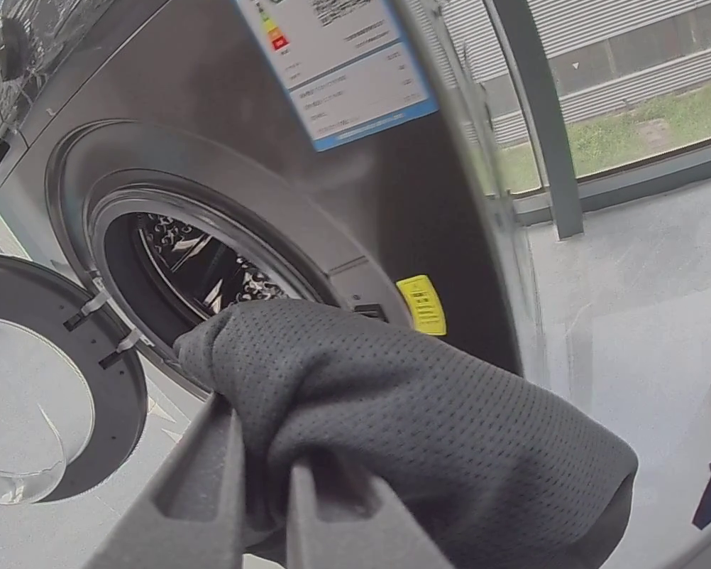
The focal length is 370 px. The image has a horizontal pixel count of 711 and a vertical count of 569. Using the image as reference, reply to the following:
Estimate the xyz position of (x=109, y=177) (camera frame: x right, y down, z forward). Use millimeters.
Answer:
(-221, -90, 275)

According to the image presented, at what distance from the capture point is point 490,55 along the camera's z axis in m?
0.735

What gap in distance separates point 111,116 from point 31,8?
0.376ft

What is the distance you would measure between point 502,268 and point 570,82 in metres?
0.856

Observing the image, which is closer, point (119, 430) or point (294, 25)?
point (294, 25)

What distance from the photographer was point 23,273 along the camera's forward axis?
0.361m

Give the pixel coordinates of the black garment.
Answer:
(414, 434)

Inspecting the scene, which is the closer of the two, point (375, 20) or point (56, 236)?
point (375, 20)

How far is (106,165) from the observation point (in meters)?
0.265

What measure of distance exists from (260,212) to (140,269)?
306 mm

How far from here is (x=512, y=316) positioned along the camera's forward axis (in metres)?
0.245

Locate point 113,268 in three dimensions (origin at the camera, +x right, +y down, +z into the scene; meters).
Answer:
(-0.294, -0.006, 0.396)

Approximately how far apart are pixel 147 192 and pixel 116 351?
310mm

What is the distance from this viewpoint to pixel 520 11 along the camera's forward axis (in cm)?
57.8

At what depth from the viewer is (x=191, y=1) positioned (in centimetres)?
14.0

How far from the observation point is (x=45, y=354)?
1.314 feet

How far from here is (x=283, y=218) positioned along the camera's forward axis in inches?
9.63
